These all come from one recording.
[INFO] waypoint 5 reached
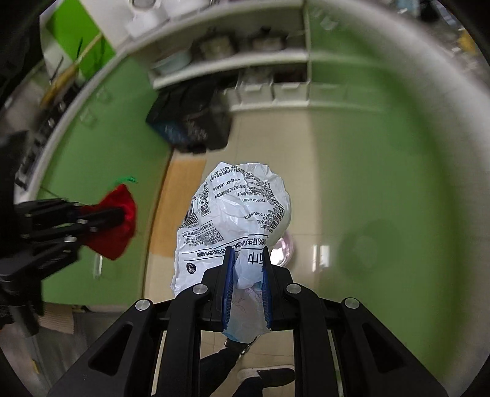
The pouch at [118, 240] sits 15.4 cm from the camera.
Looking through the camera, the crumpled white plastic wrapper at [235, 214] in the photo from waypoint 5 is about 11.7 cm away.
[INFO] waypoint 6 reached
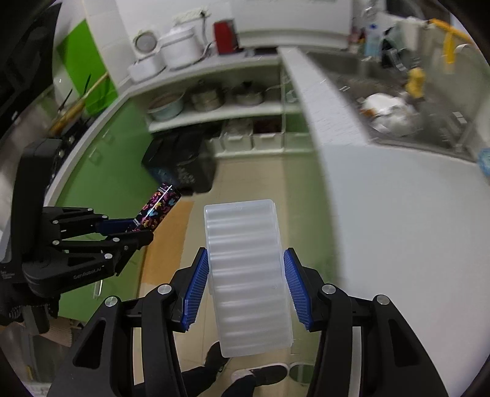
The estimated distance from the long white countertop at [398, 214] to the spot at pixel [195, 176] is 112.6 cm.
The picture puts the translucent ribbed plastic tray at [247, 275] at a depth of 11.8 cm.
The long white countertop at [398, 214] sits 17.4 cm from the camera.
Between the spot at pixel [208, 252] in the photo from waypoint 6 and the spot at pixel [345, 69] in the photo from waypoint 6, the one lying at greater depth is the spot at pixel [345, 69] in the photo from waypoint 6.
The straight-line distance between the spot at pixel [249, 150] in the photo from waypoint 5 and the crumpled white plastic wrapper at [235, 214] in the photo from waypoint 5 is 100.3 cm.
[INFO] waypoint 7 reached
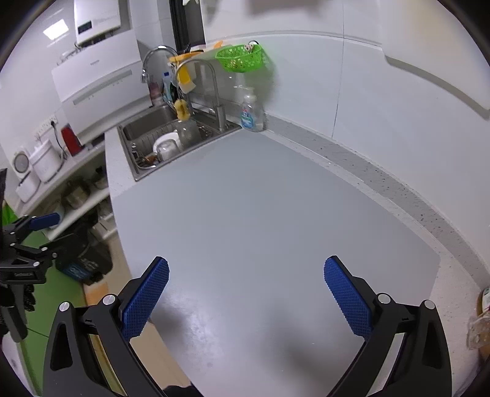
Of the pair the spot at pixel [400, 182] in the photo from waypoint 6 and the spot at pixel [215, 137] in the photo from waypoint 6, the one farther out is the spot at pixel [215, 137] in the photo from waypoint 6.
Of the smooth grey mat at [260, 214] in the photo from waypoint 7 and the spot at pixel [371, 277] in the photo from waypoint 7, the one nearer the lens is the spot at pixel [371, 277] in the photo from waypoint 7.
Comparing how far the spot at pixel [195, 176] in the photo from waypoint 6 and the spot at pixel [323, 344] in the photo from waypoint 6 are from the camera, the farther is the spot at pixel [195, 176] in the photo from waypoint 6.
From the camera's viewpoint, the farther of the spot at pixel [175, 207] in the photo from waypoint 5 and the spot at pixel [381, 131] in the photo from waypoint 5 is the spot at pixel [175, 207] in the photo from waypoint 5.
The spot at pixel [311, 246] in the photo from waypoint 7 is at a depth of 31.3 cm.
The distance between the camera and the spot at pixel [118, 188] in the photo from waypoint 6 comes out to 86.4 cm.
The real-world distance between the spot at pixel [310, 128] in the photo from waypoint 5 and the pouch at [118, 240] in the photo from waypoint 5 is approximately 113.0 cm.
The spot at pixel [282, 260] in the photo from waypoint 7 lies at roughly 30.2 cm from the camera.
